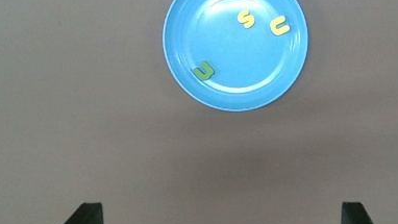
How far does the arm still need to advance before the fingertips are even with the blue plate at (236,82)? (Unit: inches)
The forward distance from the fingertips along the gripper's axis to the blue plate at (236,82) is 16.2in.
